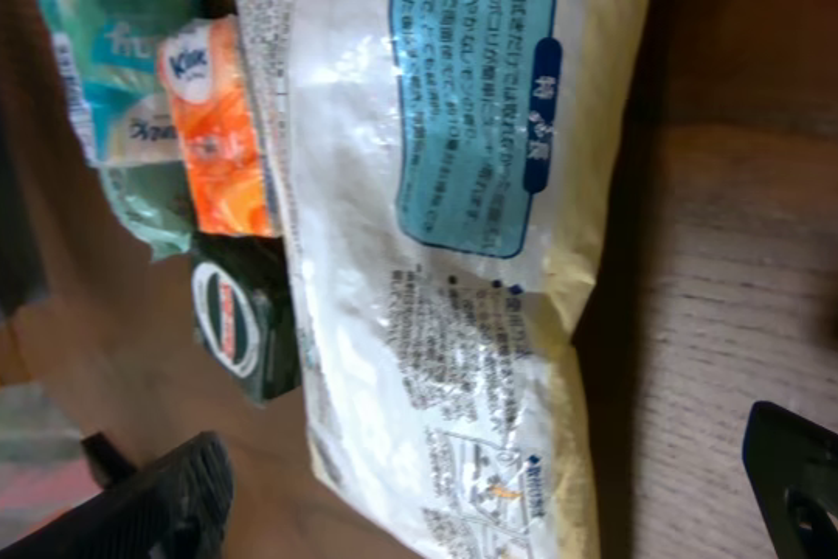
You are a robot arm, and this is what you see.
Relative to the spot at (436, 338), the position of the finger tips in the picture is lower.
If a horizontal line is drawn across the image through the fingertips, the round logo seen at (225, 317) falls above it.
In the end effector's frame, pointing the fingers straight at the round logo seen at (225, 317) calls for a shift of 0.114 m left and 0.041 m down.
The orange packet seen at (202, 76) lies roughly 0.158 m from the fingertips.
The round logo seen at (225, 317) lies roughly 0.177 m from the fingertips.
